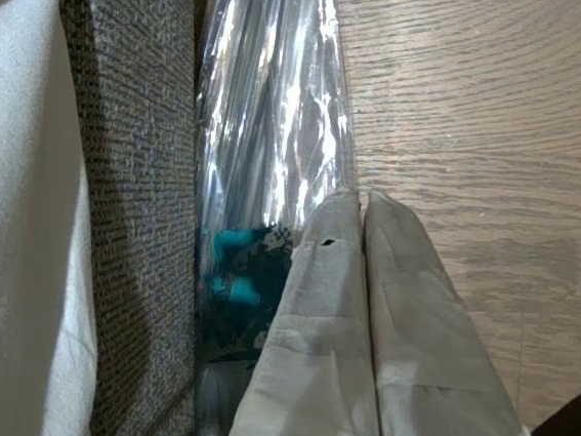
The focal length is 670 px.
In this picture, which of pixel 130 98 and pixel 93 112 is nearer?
pixel 93 112

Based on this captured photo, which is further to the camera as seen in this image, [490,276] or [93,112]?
[490,276]

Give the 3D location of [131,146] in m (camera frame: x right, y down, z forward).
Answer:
(-0.066, -0.030, 0.278)

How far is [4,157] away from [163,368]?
19.9 centimetres

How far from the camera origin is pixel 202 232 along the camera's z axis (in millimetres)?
468

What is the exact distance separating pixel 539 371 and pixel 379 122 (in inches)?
9.64

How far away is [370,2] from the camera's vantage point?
1.734 feet

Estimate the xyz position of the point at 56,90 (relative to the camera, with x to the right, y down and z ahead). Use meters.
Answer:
(-0.070, -0.038, 0.201)

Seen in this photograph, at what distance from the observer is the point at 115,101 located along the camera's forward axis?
0.26 m

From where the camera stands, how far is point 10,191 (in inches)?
6.40

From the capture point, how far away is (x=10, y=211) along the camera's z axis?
162 millimetres

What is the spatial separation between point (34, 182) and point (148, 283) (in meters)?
0.14

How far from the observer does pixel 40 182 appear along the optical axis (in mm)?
183

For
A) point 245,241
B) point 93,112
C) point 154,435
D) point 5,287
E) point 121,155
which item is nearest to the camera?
point 5,287

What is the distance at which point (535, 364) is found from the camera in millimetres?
543

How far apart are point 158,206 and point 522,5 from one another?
13.99 inches

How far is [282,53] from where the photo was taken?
493 mm

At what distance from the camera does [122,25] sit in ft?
0.87

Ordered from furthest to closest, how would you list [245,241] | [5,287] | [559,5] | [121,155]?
1. [559,5]
2. [245,241]
3. [121,155]
4. [5,287]

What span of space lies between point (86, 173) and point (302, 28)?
306 mm

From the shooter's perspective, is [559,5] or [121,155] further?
[559,5]

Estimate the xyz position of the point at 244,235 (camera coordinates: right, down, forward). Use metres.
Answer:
(-0.032, 0.012, 0.463)

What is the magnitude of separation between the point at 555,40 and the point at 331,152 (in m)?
0.20
